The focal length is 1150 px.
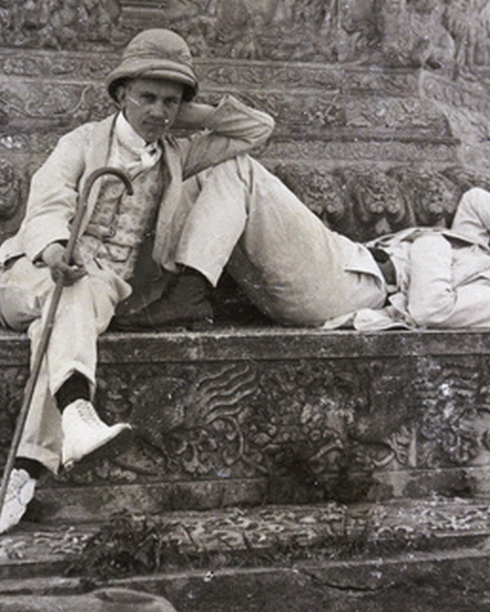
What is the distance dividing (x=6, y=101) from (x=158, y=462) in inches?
79.7

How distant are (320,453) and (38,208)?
1548mm

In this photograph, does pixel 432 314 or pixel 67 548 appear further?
pixel 432 314

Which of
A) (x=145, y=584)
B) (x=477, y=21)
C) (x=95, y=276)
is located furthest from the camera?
(x=477, y=21)

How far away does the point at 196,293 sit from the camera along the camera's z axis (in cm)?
486

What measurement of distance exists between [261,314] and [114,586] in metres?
1.96

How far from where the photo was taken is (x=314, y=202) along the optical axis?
5673 millimetres

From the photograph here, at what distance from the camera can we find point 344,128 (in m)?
6.00

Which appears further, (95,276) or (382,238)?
(382,238)

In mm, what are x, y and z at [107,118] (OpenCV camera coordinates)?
(-612, -831, 5075)

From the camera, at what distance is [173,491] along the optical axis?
180 inches

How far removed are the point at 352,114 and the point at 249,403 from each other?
1.98 meters

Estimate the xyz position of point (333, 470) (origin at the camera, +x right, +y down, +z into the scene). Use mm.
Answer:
(367, 685, 4784)

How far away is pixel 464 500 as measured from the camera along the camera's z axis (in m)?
4.97

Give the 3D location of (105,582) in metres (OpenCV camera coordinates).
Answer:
(-0.47, 0.94, 3.85)

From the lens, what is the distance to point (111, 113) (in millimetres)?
5633

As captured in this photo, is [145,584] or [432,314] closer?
[145,584]

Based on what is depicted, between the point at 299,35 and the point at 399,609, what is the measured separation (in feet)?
10.6

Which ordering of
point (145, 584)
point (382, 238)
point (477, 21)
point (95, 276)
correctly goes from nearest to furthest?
point (145, 584) → point (95, 276) → point (382, 238) → point (477, 21)

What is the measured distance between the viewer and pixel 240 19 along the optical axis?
6099 mm

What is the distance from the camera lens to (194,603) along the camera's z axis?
3964 millimetres

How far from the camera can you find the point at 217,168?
16.7 ft

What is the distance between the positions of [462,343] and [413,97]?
1704mm
